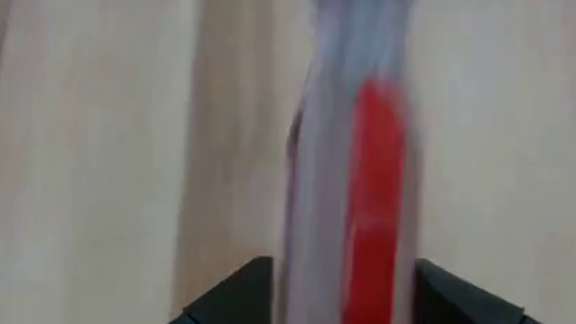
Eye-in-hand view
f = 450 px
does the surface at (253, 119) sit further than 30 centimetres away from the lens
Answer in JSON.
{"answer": false}
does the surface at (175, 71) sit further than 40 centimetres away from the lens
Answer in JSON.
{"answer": false}
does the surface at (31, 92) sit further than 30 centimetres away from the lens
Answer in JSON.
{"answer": false}
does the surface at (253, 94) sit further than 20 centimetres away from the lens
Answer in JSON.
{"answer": false}
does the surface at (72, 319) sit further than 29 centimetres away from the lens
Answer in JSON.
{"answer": false}
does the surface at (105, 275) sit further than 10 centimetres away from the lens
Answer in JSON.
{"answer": true}
